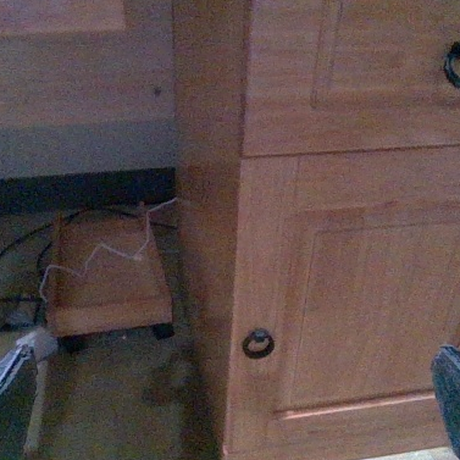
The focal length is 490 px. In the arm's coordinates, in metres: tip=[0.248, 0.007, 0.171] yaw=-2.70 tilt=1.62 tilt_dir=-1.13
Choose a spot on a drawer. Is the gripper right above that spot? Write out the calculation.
Drawer: pixel (354, 35)
Spot straight below the gripper: below the picture
Offset right in the picture ≈ 0.138 m
Offset up in the picture ≈ 0.390 m
Picture right, in the arm's axes = (cos(yaw), sin(yaw)) = (cos(-2.70), sin(-2.70)) = (-0.904, -0.427)
Picture up, in the arm's axes = (-sin(yaw), cos(yaw)) = (0.427, -0.904)
Move = offset right × picture right + offset up × picture up = 0.138 × (-0.904, -0.427) + 0.390 × (0.427, -0.904) = (0.042, -0.411) m
New position = tip + move = (0.248, 0.007) + (0.042, -0.411) = (0.290, -0.404) m
Length of the move = √(0.042² + (-0.411)²) = 0.413 m
Lined up (within 0.02 m)? 0.413 ≥ 0.02, so no
